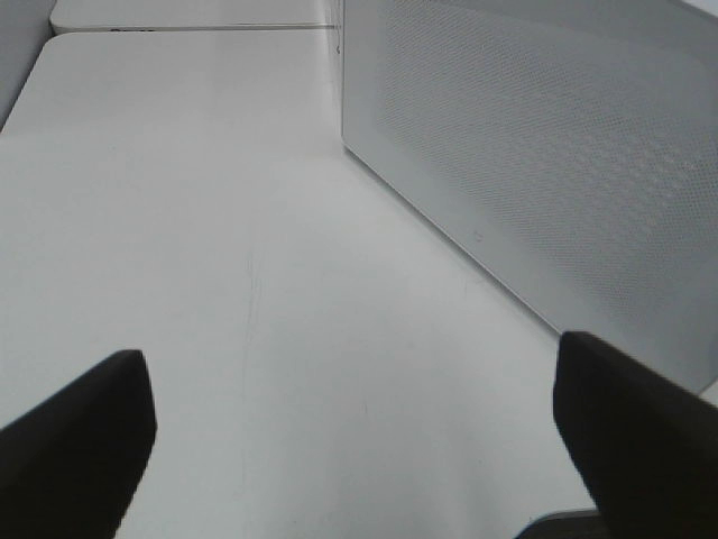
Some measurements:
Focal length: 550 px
1. Quick sanity check: the spot at (645, 418) more than 5 cm out from the camera?
A) No
B) Yes
B
2. What's the camera depth reading for the spot at (504, 29)?
A) 19 cm
B) 31 cm
C) 51 cm
D) 12 cm
B
3. Which one is farther, camera-wise: the spot at (245, 23) or the spot at (214, 484)?
A) the spot at (214, 484)
B) the spot at (245, 23)
B
4. What's the depth of the spot at (86, 428) in this frame?
A) 9 cm
B) 6 cm
A
5. what is distance of the spot at (493, 432) to the camera
A) 36 cm
B) 54 cm
A
6. What's the distance from my viewpoint to the spot at (70, 371)?
A) 66 cm
B) 38 cm
B
7. how far the spot at (86, 428) from the spot at (214, 484)
A) 14 cm
B) 27 cm
B
